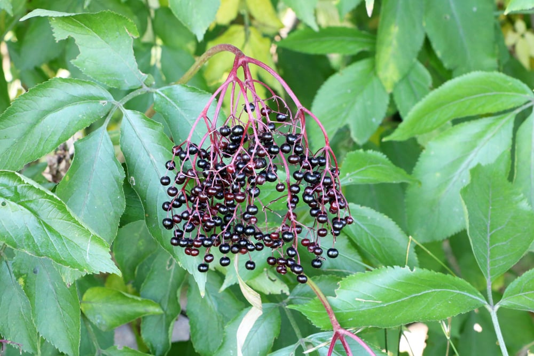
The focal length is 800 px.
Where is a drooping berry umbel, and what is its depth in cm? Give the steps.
Position in the image: (253, 175)
Edge pixels: (234, 52), (279, 273)
Span in the image = √((279 - 234)² + (273 - 52)²) = 226 px
Actual span ≈ 12.6 cm
Distance = focal length × actual span / span in the image = 800 × 12.6 / 226 = 44.6 cm
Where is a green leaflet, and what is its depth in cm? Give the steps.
Position in the image: (394, 299)
Edge pixels: (289, 307), (478, 292)
Span in the image = √((478 - 289)² + (307 - 292)²) = 190 px
Actual span ≈ 10.8 cm
Distance = focal length × actual span / span in the image = 800 × 10.8 / 190 = 45.5 cm
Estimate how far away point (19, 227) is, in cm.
40.7
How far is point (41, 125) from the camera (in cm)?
45.3
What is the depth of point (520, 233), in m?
0.466
